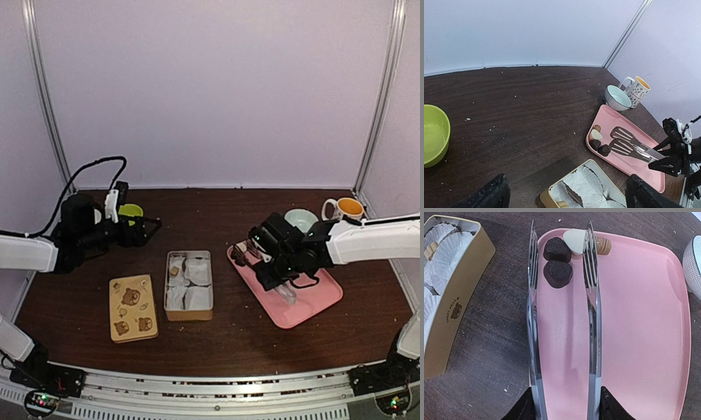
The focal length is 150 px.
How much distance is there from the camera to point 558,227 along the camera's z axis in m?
0.175

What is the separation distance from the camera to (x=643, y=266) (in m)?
0.176

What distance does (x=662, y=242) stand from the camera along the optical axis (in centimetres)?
19.0

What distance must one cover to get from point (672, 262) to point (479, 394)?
0.331m

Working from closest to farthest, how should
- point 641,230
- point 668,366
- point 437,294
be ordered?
point 437,294 < point 668,366 < point 641,230

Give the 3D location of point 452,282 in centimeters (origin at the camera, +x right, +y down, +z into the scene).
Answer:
(-10.9, -3.1, 11.1)

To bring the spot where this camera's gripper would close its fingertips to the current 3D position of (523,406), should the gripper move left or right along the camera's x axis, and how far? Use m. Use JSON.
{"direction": "left", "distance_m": 0.024}

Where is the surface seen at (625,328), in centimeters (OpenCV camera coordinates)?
(7.2, 1.6, 16.3)

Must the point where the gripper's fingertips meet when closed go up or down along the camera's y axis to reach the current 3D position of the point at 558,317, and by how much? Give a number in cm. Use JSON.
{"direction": "up", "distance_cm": 5.2}

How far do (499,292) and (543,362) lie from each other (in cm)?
9.3

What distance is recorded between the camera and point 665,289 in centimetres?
17.5

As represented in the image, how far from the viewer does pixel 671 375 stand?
0.161 meters

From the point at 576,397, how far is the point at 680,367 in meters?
0.161

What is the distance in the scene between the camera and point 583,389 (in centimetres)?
15.1

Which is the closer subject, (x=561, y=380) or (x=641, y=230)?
(x=561, y=380)

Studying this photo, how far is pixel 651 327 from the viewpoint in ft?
0.545

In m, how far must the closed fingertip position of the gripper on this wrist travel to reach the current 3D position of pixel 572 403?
0.073

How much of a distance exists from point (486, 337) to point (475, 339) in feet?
0.052

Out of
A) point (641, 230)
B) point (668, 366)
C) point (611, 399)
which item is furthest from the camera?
point (641, 230)

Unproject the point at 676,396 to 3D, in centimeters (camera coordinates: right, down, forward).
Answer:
(17.2, 12.6, 15.7)

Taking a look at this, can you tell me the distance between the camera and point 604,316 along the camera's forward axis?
6.40 inches

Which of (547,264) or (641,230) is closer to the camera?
(547,264)

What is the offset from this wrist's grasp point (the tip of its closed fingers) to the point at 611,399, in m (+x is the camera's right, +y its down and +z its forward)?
(0.025, -0.007, -0.021)

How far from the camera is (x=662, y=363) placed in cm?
16.2

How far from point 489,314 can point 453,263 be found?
9.5 cm

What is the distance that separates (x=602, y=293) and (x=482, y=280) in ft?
0.482

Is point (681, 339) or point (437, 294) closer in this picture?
point (437, 294)
